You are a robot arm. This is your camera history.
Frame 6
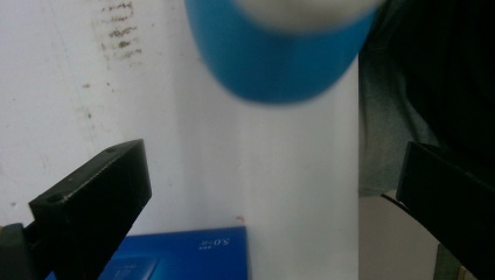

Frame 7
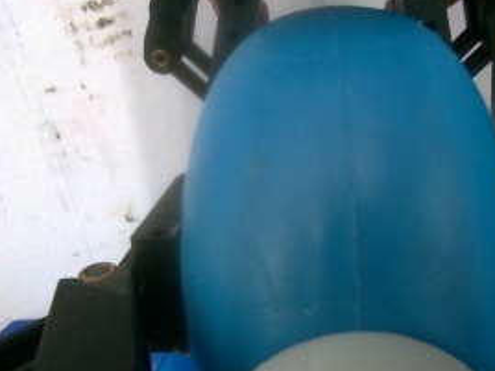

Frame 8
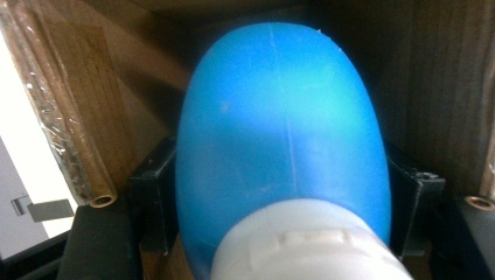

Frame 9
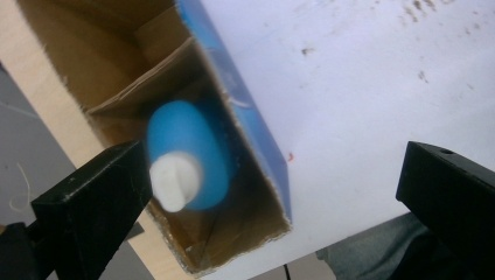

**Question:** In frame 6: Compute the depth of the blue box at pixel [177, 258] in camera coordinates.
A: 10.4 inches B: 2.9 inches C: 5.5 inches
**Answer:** A

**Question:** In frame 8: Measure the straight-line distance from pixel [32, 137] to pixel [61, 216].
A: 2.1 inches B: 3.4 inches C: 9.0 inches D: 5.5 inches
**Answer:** B

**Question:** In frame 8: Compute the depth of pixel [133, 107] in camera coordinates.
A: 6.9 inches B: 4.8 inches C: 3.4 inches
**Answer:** C

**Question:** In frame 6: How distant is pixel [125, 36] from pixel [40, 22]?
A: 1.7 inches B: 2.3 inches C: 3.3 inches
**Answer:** C

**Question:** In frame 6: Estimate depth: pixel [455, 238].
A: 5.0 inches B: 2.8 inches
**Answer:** B

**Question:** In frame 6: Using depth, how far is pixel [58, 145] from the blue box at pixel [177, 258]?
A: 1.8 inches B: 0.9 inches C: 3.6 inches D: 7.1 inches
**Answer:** D

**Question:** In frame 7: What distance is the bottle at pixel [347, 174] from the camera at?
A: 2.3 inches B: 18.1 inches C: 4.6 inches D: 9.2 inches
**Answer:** A

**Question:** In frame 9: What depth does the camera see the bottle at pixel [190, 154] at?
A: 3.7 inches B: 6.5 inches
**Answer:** B

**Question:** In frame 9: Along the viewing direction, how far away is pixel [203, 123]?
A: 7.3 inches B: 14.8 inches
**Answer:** A

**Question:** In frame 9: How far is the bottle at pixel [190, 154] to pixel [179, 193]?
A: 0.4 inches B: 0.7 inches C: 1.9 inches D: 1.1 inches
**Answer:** D

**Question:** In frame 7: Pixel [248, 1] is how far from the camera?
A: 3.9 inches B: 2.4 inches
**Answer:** A

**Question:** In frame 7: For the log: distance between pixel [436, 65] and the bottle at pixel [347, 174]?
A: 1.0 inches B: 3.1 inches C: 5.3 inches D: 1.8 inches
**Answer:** A

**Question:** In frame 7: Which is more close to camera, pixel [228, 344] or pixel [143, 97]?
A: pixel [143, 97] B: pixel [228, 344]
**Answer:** B

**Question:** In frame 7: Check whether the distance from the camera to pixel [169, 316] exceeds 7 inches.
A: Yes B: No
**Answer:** B

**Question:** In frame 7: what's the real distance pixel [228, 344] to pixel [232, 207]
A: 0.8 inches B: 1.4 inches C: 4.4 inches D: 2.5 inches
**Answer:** A

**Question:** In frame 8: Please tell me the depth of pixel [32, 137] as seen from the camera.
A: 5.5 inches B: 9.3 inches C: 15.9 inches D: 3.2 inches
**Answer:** B

